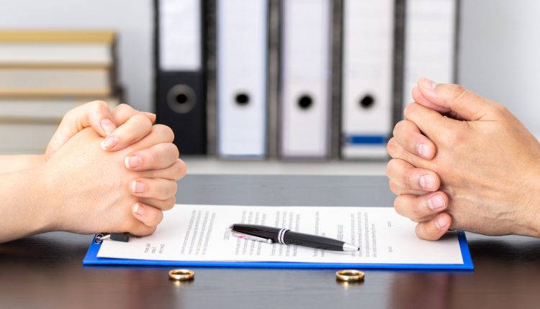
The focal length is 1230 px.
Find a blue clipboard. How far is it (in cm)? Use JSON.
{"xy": [276, 265], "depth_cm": 97.7}
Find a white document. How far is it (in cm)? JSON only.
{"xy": [325, 222], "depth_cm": 108.9}
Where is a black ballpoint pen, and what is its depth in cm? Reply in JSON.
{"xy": [288, 237], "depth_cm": 102.0}
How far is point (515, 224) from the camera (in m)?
1.038
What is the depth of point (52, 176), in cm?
103.8
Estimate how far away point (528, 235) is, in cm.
105.0
